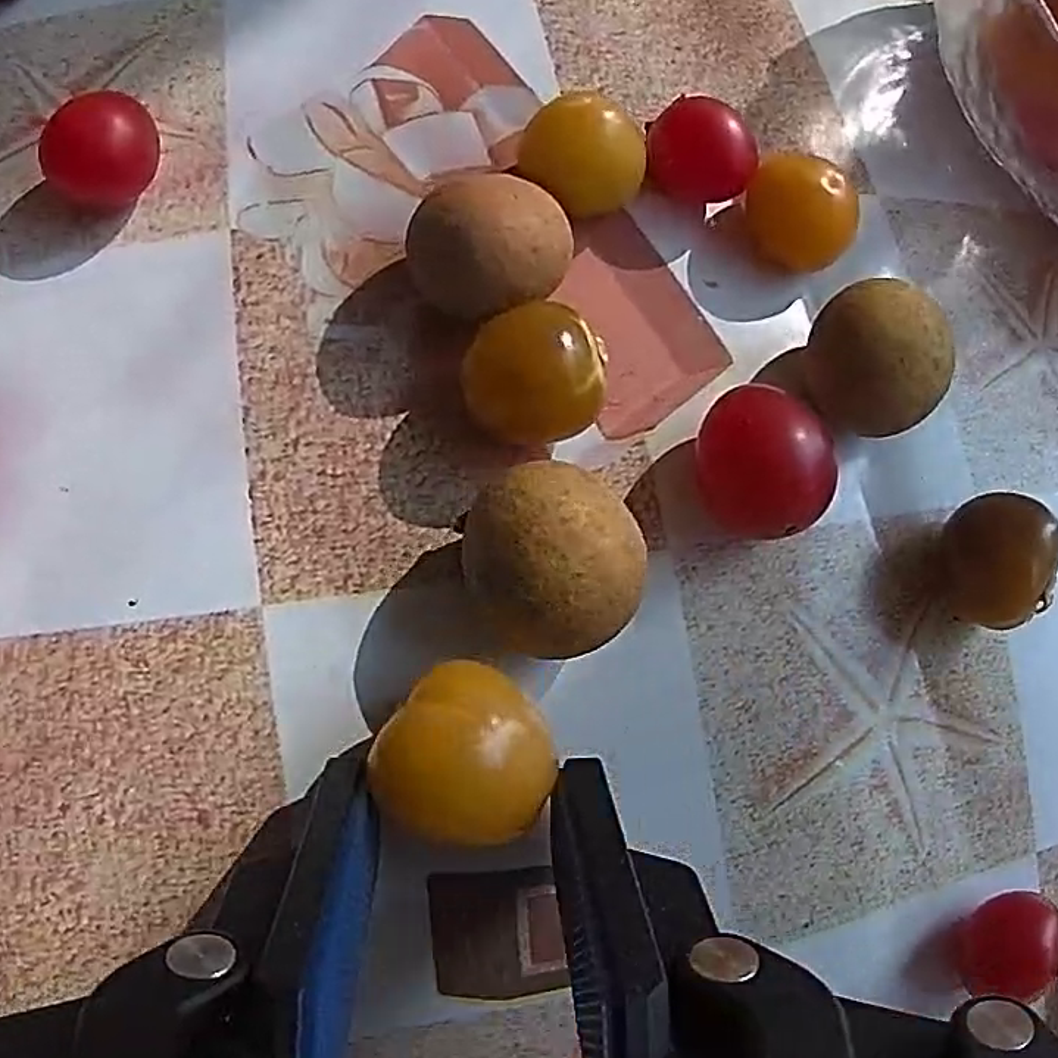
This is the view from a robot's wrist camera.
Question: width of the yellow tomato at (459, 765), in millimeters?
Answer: 22 millimeters or so.

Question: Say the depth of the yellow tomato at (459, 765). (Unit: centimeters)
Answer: Close to 10.9 centimeters.

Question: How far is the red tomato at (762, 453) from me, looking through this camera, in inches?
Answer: 5.0 inches, roughly.

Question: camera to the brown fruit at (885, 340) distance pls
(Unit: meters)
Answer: Looks like 0.131 meters.

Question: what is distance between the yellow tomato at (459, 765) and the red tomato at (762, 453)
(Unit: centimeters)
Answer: They're about 6.3 centimeters apart.

